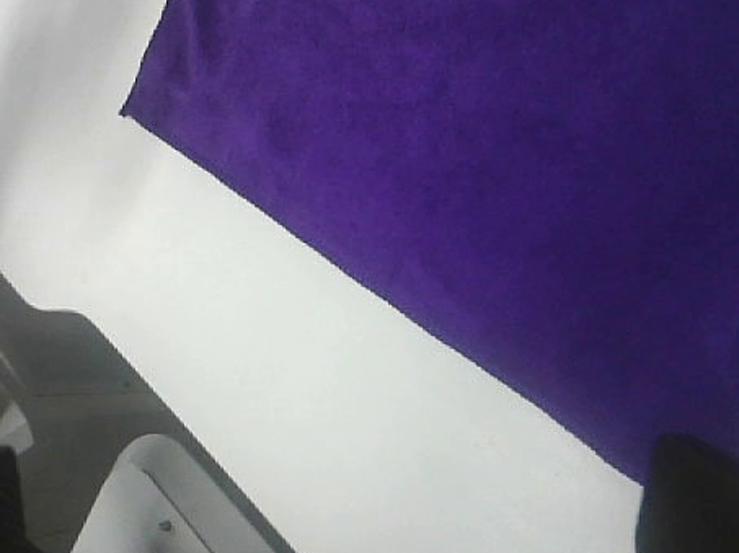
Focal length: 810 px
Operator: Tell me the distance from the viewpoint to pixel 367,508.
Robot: 32.9 centimeters
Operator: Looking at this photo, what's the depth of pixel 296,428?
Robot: 35.6 centimeters
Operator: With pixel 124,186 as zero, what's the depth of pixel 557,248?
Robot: -16.4 centimeters
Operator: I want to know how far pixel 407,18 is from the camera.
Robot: 34.2 centimeters
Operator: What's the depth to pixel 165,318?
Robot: 41.8 centimeters
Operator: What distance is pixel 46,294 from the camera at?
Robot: 48.4 centimeters
